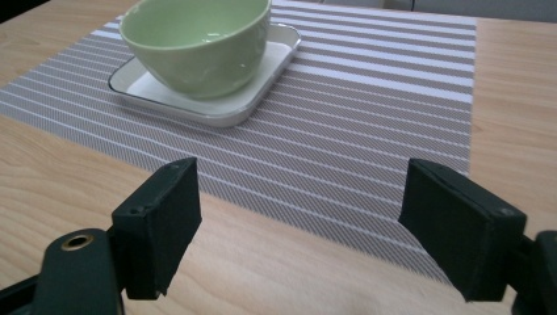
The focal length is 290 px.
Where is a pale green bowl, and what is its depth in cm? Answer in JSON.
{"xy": [208, 62], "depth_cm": 20.1}
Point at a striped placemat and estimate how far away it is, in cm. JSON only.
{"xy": [364, 108], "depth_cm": 23.2}
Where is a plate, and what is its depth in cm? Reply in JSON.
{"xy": [124, 82], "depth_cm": 27.0}
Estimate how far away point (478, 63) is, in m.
0.256
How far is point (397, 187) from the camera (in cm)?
18.2
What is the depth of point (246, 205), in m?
0.184
